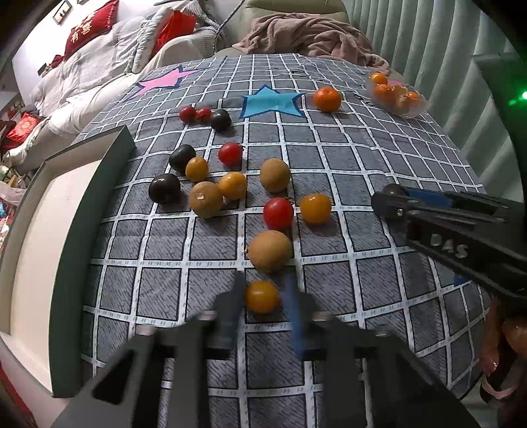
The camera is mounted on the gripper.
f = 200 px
To pick up the brown fruit at 270,250, how wide is it across?
a) 27 millimeters
b) 16 millimeters
c) 9 millimeters
a)
Looking at this photo, what's the depth of the brown fruit at 270,250?
a) 246 millimeters
b) 118 millimeters
b)
What's the distance between the checked cloth at 329,158 and the yellow fruit at 262,296?
a) 151 millimeters
b) 620 millimeters
c) 306 millimeters
a)
